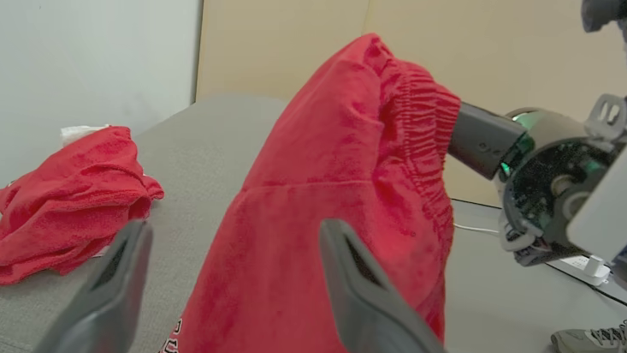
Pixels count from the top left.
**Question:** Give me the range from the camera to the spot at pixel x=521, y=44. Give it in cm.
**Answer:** 152.6 cm

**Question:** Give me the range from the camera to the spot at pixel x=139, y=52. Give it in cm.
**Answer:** 111.8 cm

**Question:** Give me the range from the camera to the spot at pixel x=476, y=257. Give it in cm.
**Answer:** 129.3 cm

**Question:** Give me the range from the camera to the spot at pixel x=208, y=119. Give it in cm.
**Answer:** 82.6 cm

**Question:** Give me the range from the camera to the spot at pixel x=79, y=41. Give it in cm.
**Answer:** 83.8 cm

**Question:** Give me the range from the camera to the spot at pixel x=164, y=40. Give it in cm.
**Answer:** 125.7 cm

